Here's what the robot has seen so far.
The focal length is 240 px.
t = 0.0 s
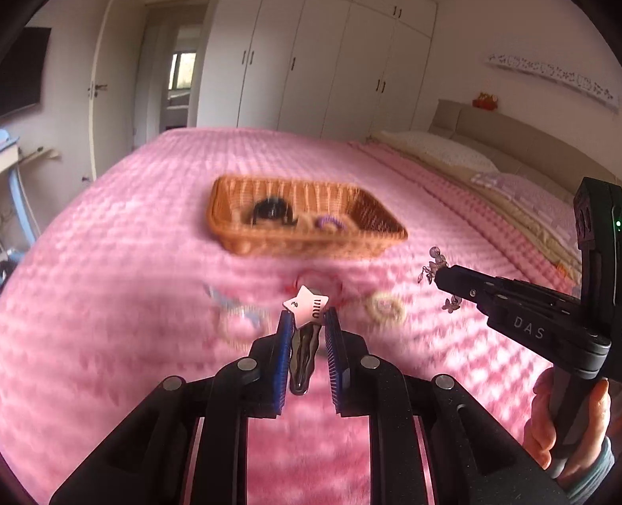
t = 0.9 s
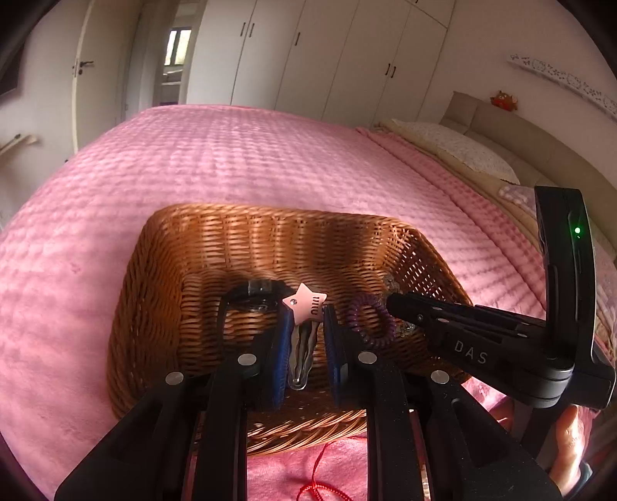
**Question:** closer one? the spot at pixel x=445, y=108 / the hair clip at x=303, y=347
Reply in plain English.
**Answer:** The hair clip at x=303, y=347 is closer to the camera.

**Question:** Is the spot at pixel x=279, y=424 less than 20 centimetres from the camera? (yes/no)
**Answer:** Yes.

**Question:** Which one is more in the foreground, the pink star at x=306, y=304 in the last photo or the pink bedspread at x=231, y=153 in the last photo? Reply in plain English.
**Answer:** The pink star, I think.

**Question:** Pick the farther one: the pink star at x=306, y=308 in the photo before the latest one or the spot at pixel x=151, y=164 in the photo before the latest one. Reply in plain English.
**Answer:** The spot at pixel x=151, y=164 in the photo before the latest one, I'd say.

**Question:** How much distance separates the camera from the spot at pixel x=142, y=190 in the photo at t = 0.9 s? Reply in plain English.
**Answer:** Depth: 28.1 centimetres.

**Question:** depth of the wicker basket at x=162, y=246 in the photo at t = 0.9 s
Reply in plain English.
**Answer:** Roughly 16.7 centimetres.

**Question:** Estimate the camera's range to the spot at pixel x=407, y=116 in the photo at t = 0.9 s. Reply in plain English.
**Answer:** Approximately 188.7 centimetres.

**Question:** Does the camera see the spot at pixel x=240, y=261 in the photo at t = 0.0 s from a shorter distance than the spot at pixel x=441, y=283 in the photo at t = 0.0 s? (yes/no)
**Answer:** No.

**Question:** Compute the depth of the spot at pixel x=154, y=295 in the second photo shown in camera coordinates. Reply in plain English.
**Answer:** The camera is 13.9 centimetres from the spot at pixel x=154, y=295 in the second photo shown.

